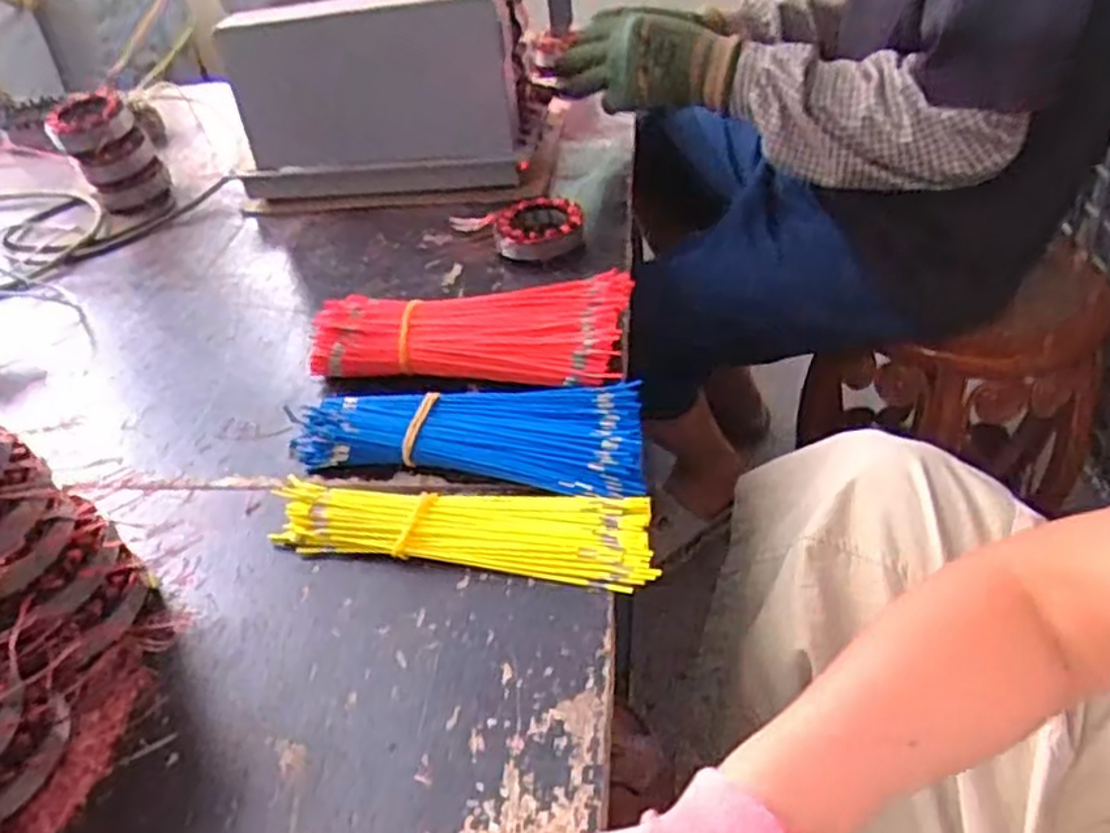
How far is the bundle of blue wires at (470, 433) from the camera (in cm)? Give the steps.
Edge pixels: (291, 440), (642, 440)
True size ≈ 25.0 cm
Size in pixels = 642 − 291 = 351 px
Focal length ≈ 840 px
Distance from the camera = focal length × true size ÷ size in pixels = 840 × 25.0 ÷ 351 = 59.8 cm
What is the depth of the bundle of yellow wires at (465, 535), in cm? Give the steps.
Edge pixels: (270, 535), (653, 555)
True size ≈ 24.6 cm
Size in pixels = √((653 − 270)² + (555 − 535)²) = 384 px
Distance from the camera = focal length × true size ÷ size in pixels = 840 × 24.6 ÷ 384 = 53.8 cm
